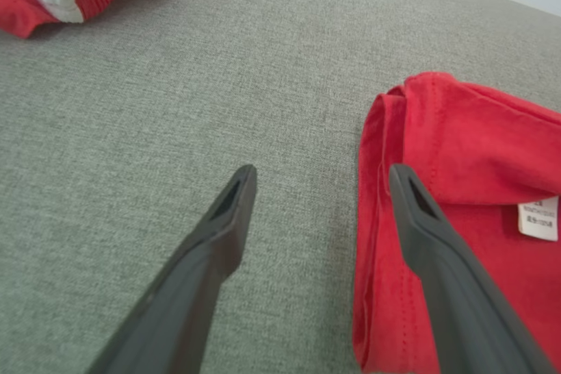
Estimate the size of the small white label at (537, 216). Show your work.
Actual span ≈ 1.5 cm
Opposite edges: (537, 237), (538, 201)
Span in pixels = √((538 − 537)² + (237 − 201)²) = 36 px
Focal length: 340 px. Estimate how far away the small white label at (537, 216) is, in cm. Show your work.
Distance = focal length × actual span ÷ span in pixels = 340 × 1.5 ÷ 36 = 14.2 cm
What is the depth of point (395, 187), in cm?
9.1
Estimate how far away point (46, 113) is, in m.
0.14
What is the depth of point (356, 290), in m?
0.12
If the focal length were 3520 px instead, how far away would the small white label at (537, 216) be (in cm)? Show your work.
Distance = focal length × actual span ÷ span in pixels = 3520 × 1.5 ÷ 36 = 146.7 cm
